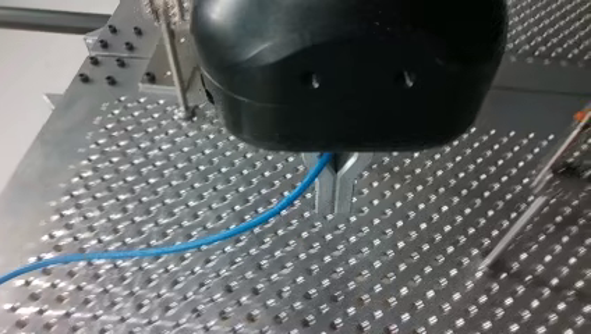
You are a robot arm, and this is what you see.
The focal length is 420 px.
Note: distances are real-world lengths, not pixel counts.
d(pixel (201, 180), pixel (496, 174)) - 10.8 inches.
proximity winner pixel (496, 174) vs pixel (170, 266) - Pixel (170, 266).
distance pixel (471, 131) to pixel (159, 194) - 12.2 inches.
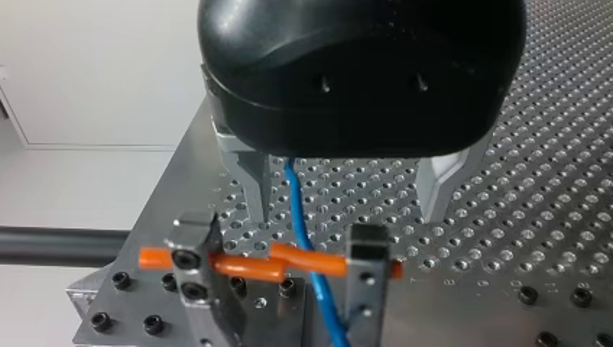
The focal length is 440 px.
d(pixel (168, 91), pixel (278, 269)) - 60.7 inches.
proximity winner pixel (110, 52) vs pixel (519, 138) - Pixel (519, 138).
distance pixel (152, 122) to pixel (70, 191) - 14.1 inches.
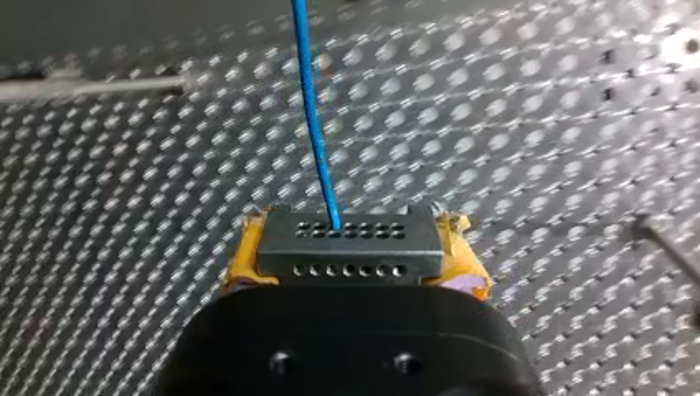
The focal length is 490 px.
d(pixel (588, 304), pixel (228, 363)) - 11.7 inches.
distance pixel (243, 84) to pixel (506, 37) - 6.4 inches.
